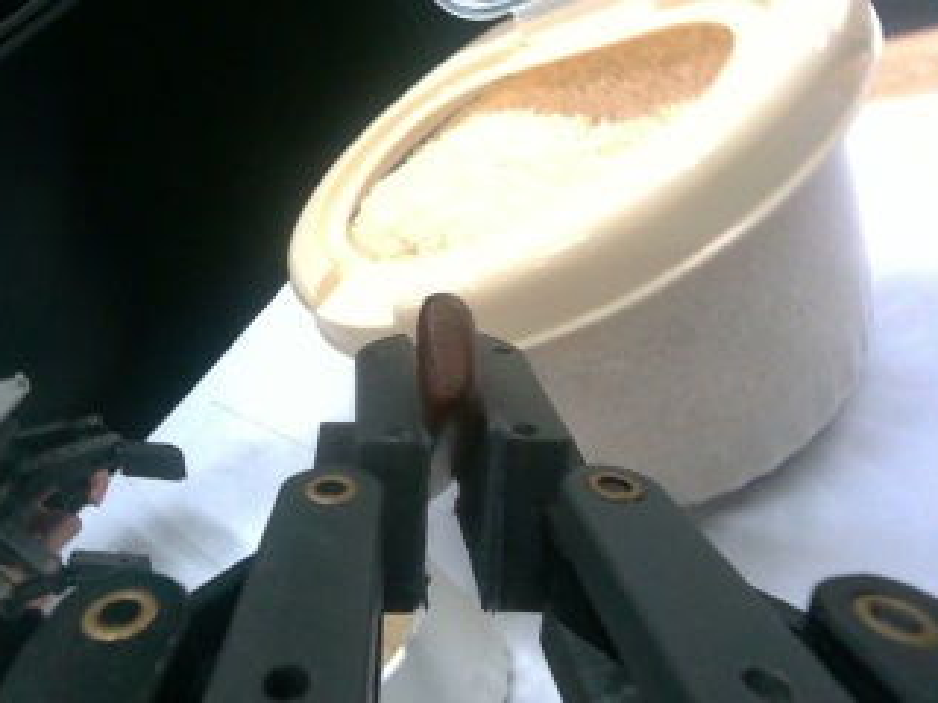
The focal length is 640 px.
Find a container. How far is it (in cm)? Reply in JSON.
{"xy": [599, 183], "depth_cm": 15.7}
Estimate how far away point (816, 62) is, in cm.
15.1
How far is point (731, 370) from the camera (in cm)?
18.6
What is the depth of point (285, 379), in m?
0.505
